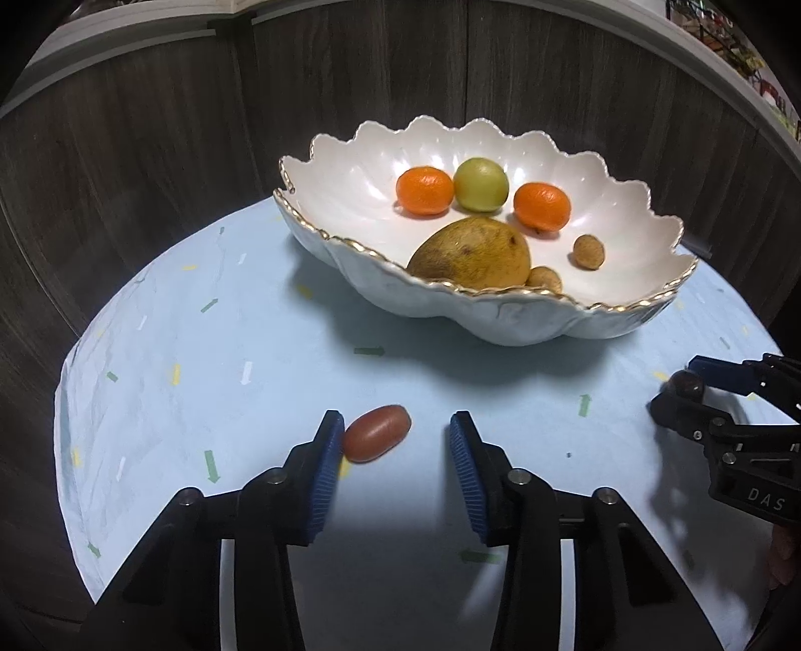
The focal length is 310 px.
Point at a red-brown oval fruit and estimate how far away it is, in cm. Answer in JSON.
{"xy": [382, 428], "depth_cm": 11.8}
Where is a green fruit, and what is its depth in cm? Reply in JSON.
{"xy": [479, 179], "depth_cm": 20.9}
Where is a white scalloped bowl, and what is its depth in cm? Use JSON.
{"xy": [338, 204], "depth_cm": 20.4}
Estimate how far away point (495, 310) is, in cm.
9.5
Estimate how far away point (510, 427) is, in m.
0.13
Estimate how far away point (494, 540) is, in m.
0.06
